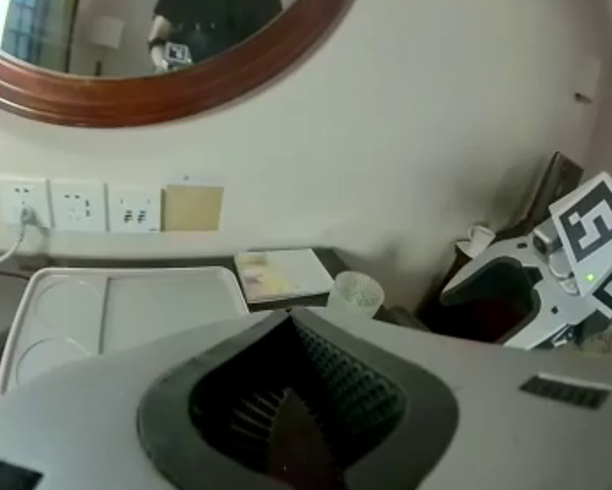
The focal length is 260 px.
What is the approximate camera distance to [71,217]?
1.149ft

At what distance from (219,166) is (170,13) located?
0.844 feet

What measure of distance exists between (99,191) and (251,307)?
312 mm

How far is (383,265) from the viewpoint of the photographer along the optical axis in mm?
857

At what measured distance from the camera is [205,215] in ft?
1.55

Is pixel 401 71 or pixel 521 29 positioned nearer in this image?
pixel 401 71

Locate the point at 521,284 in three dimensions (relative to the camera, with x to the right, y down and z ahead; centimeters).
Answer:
(21.9, 5.2, 24.2)

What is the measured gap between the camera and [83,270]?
346mm

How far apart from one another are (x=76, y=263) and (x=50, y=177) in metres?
0.16

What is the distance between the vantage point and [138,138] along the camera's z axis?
0.34 metres

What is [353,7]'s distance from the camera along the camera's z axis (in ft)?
1.16

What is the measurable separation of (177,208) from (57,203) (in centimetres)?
20.4

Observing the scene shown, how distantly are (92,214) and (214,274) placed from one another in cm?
23.0

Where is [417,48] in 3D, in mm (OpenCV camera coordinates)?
(257, -416, 457)

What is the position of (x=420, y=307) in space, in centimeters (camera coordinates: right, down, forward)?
(53.8, 31.2, 125.4)

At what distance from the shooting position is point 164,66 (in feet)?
0.92

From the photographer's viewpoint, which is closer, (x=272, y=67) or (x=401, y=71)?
(x=272, y=67)

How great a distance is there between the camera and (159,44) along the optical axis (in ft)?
0.86

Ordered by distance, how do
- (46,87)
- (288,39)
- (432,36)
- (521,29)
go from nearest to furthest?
1. (46,87)
2. (288,39)
3. (432,36)
4. (521,29)

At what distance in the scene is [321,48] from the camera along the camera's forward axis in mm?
378

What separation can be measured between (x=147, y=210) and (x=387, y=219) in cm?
59.2

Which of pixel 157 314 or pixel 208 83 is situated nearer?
pixel 208 83

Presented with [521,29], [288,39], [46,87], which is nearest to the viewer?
[46,87]
